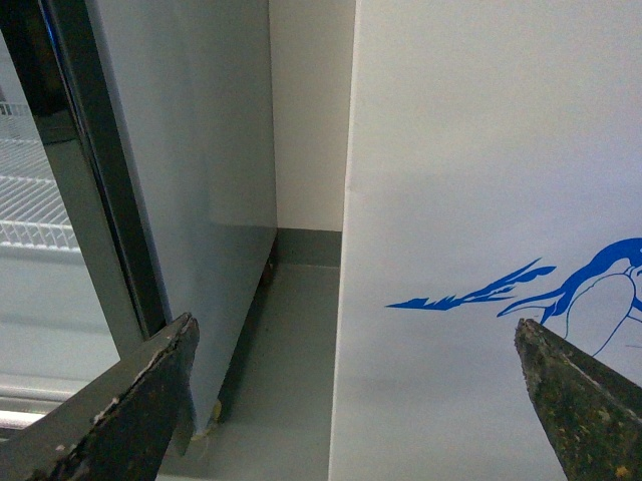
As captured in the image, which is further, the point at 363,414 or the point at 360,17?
the point at 363,414

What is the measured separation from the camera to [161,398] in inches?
3.23

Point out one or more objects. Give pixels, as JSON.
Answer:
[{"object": "taller grey cabinet", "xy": [192, 150]}]

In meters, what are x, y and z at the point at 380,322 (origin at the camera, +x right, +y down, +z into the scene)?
(0.047, 0.060, 0.315)

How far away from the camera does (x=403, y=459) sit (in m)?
0.408

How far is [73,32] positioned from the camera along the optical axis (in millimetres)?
251

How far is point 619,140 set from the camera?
22.9cm

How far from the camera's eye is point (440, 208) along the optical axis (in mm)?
259

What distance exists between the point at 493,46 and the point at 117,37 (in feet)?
0.809

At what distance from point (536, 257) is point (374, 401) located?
0.191m

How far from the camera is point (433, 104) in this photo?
0.739 feet

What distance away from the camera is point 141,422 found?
0.247ft

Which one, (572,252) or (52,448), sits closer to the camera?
(52,448)

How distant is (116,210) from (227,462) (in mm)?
496

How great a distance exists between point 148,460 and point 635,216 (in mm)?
298

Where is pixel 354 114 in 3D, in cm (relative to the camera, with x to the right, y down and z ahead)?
(2.0, -7.6, 23.1)

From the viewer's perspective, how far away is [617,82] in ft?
0.704

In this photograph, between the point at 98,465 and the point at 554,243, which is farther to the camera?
the point at 554,243
